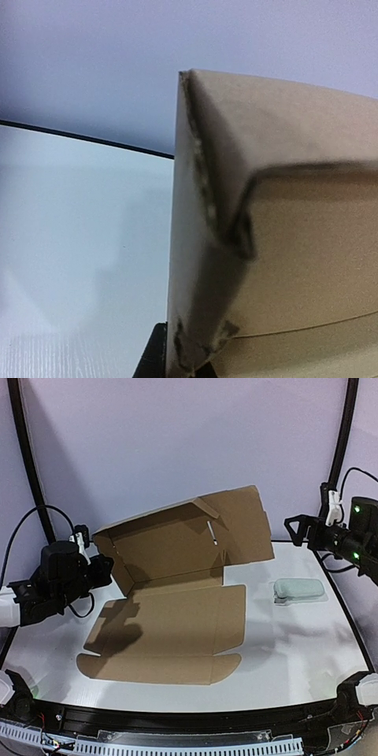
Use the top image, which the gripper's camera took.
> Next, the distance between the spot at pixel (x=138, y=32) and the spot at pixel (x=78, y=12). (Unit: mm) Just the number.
108
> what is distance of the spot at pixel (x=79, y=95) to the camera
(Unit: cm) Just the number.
45
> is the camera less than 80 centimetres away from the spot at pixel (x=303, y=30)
yes
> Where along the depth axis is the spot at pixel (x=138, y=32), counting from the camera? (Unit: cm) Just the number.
40
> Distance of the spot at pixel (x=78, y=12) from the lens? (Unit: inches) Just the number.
14
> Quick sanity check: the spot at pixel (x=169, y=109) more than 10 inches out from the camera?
yes
